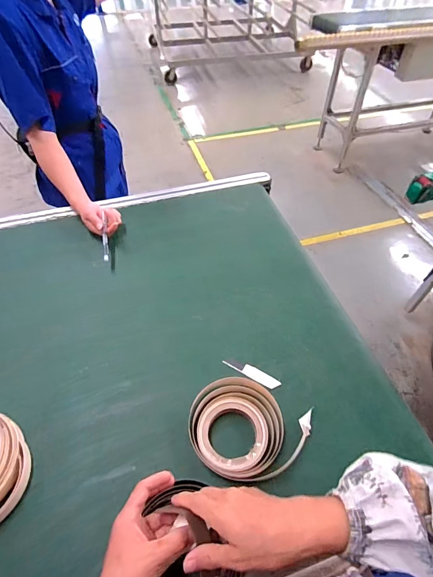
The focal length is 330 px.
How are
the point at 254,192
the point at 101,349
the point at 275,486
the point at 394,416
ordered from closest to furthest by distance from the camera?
1. the point at 275,486
2. the point at 394,416
3. the point at 101,349
4. the point at 254,192

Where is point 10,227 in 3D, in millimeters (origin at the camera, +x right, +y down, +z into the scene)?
(-520, -154, 833)

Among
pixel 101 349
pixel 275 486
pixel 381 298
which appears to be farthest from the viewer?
pixel 381 298

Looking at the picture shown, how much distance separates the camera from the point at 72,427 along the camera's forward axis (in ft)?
1.761

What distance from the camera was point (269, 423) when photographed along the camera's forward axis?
52.2 centimetres

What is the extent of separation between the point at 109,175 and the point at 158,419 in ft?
2.935

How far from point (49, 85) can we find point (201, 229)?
55.8 centimetres

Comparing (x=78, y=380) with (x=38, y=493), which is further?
(x=78, y=380)

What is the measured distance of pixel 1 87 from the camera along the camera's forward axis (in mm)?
793

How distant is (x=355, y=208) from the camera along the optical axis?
8.301 ft

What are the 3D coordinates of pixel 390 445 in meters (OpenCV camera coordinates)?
(0.271, 0.245, 0.510)

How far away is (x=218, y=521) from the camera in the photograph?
1.082 feet

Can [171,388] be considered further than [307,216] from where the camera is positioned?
No

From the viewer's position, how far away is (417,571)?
288mm

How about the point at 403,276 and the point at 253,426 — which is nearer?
the point at 253,426

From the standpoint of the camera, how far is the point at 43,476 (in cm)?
49.8

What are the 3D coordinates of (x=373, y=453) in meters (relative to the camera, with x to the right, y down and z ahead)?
(0.179, 0.188, 0.373)

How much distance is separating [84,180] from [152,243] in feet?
1.464

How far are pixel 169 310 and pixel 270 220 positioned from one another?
340 millimetres

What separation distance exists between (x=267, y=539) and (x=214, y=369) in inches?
12.23

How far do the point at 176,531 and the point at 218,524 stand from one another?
0.054 m

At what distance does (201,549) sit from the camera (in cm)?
32.7

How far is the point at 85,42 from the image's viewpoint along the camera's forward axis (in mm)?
954
